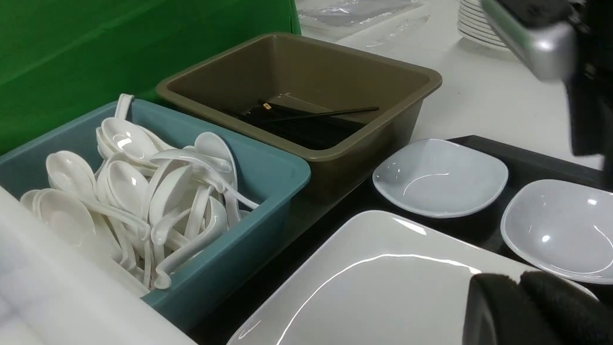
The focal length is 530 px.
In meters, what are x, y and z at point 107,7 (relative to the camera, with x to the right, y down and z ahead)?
(-0.228, -0.189, 0.614)

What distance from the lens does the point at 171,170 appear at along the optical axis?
0.52 metres

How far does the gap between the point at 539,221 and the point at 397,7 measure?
0.74 m

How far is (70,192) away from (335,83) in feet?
1.25

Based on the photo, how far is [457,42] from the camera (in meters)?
0.97

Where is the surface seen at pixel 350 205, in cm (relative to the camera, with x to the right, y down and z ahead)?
(4.9, 3.7, 59.3)

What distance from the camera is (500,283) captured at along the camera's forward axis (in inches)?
4.25

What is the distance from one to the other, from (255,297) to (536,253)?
0.26 m

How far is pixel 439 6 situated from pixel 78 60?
0.79 metres

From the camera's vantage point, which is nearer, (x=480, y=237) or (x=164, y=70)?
(x=480, y=237)

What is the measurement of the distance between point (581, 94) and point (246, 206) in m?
0.34

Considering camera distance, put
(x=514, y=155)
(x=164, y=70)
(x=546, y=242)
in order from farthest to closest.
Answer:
1. (x=164, y=70)
2. (x=514, y=155)
3. (x=546, y=242)

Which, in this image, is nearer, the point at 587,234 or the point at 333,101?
the point at 587,234

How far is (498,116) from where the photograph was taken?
743 mm

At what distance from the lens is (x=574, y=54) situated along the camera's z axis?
0.961 ft

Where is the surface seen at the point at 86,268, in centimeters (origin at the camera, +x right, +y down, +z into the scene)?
(-13.6, 6.0, 32.9)

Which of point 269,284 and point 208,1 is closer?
point 269,284

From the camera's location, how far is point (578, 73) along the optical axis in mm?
336

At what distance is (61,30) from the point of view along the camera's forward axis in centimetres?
58.2

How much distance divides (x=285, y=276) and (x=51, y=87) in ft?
1.10

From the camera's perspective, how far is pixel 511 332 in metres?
0.09

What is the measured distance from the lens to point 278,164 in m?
0.53

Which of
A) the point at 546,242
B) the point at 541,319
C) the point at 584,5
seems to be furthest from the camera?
the point at 546,242
